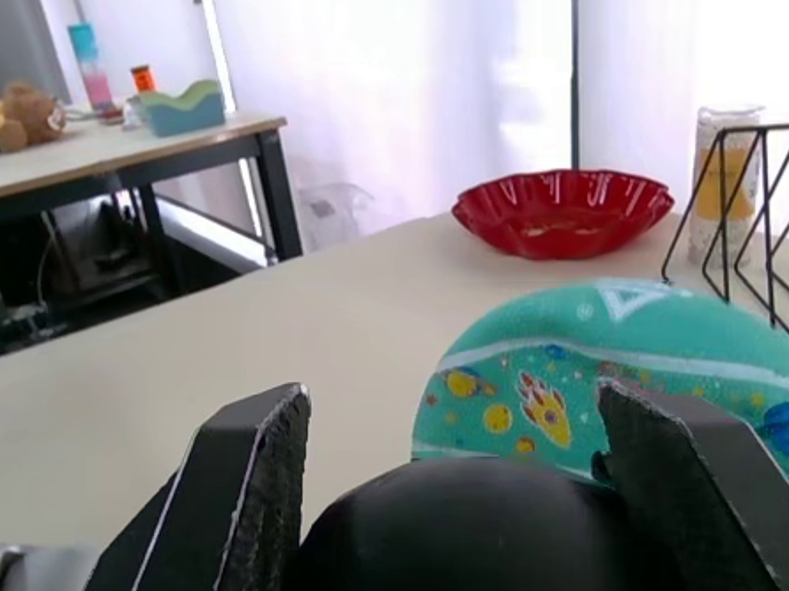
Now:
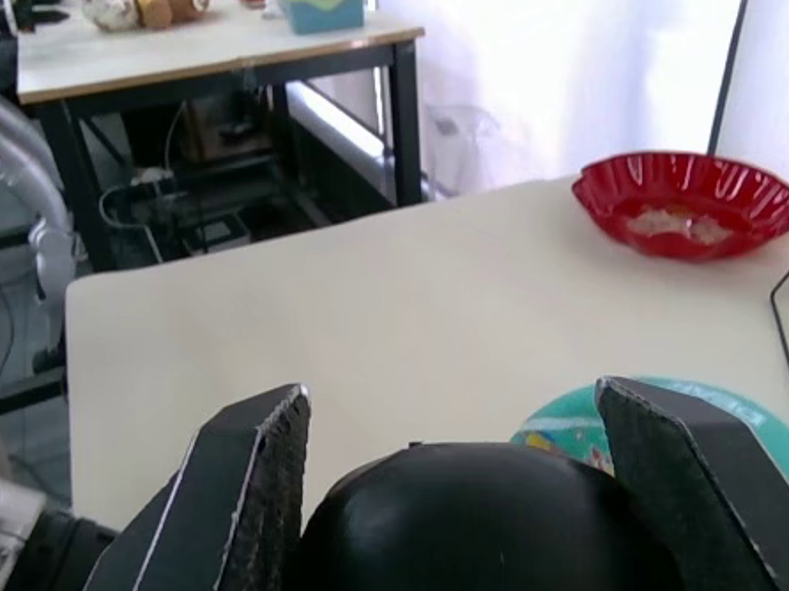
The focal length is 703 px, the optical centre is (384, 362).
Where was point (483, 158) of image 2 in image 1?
[362, 228]
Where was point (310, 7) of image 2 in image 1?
[169, 110]
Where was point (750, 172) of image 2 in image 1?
[616, 176]
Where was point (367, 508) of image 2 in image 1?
on the gripper
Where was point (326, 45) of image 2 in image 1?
[189, 141]
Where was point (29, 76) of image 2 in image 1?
out of view
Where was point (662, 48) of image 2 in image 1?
[510, 94]
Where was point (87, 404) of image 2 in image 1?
out of view
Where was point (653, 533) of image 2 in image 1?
on the gripper
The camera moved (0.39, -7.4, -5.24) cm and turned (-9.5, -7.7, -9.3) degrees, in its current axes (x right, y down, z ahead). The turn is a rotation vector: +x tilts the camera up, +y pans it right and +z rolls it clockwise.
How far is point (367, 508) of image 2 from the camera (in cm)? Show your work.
In image 1: it moves with the camera, so can't triangulate
Depth by eye ≈ 7.9 cm
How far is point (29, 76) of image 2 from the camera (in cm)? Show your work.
In image 1: out of view, so can't triangulate
Depth by eye ≈ 128.7 cm
